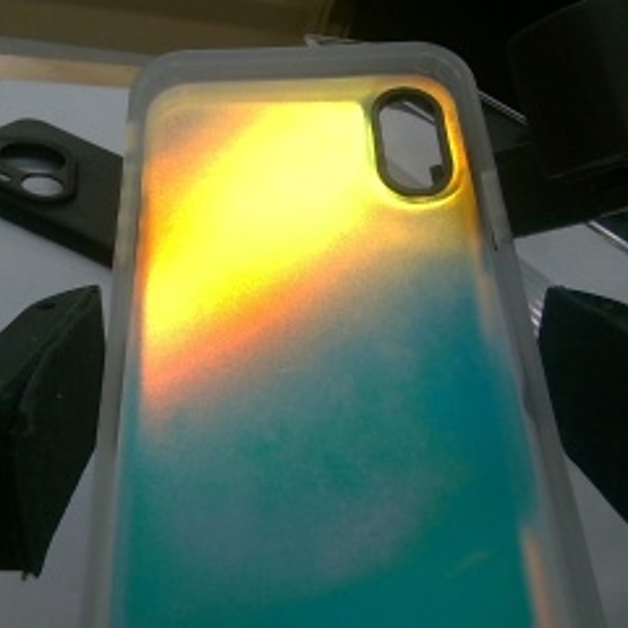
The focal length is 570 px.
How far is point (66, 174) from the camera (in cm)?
26.6
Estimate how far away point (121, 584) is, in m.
0.080
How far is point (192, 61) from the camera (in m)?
0.114
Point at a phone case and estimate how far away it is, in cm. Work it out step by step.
Pixel: (328, 456)
Edge pixels: (110, 334), (529, 336)
Size in the image = sqrt((529 - 110)^2 + (336 - 334)^2) = 419 px
Actual size: about 6.6 cm
Depth = focal length * actual size / size in the image = 570 * 6.6 / 419 = 9.0 cm
